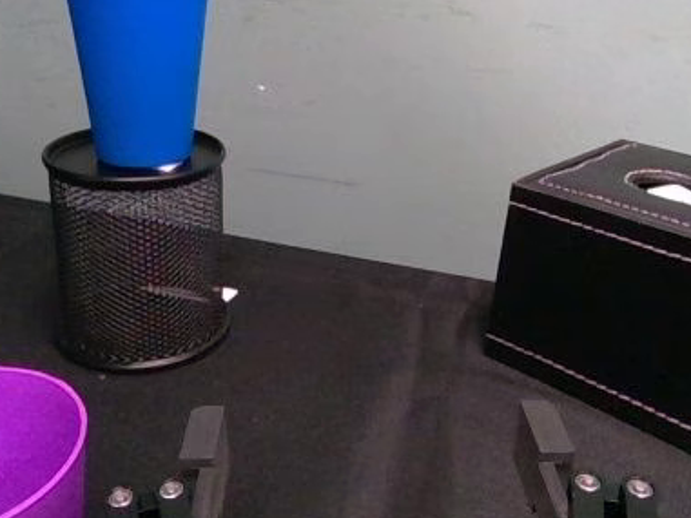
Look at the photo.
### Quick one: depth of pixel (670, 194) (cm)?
It's about 35.1 cm away.

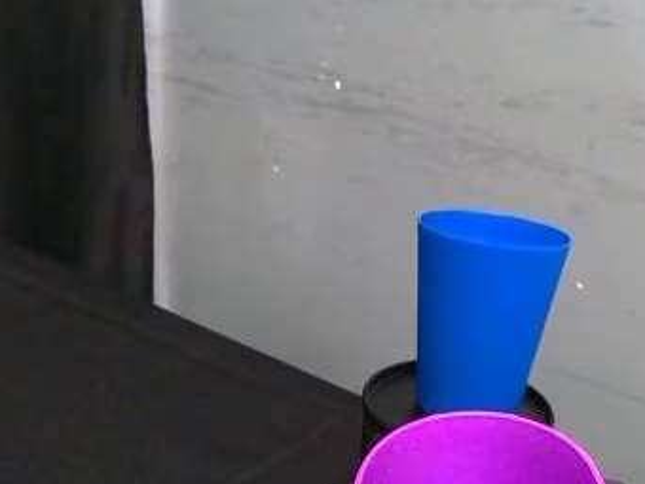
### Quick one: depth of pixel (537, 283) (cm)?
It's about 27.9 cm away.

